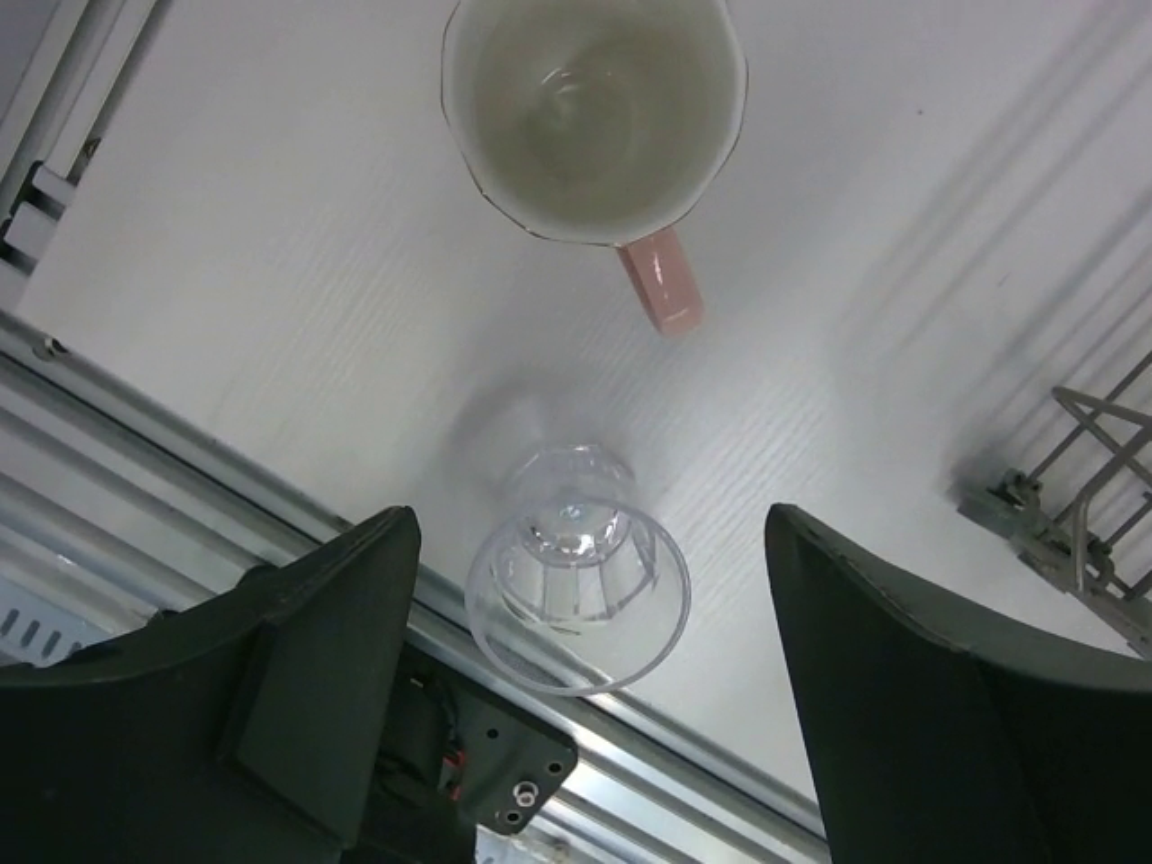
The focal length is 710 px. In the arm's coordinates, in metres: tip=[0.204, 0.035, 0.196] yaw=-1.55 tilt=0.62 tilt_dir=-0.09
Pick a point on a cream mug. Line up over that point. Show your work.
Cream mug: pixel (594, 112)
Spot straight below the gripper: (563, 375)
Gap right in the image ~ 0.014 m
Gap up in the image ~ 0.112 m
Image right, in the arm's axes = (cos(yaw), sin(yaw)) = (cos(-1.55), sin(-1.55)) = (0.021, -1.000)
Image up, in the arm's axes = (-sin(yaw), cos(yaw)) = (1.000, 0.021)
Move = gap right * image right + gap up * image up = 0.014 * (0.021, -1.000) + 0.112 * (1.000, 0.021) = (0.112, -0.012) m
Goal = tip + move = (0.204, 0.035) + (0.112, -0.012) = (0.316, 0.023) m
Distance to move = sqrt(0.112**2 + (-0.012)**2) = 0.113 m
Already lined up (within 0.02 m)? 0.113 >= 0.02, so no
